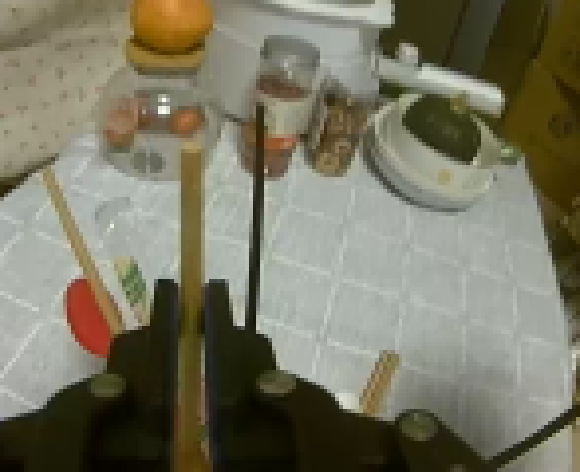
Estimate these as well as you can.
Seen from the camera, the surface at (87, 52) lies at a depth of 58 cm.
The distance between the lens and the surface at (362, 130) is 51 cm.
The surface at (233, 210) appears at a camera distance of 46 cm.
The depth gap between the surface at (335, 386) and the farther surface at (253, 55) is 13 cm.
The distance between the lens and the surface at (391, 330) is 41 cm.
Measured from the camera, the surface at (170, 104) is 43 cm away.
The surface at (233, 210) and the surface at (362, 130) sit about 17 cm from each other.
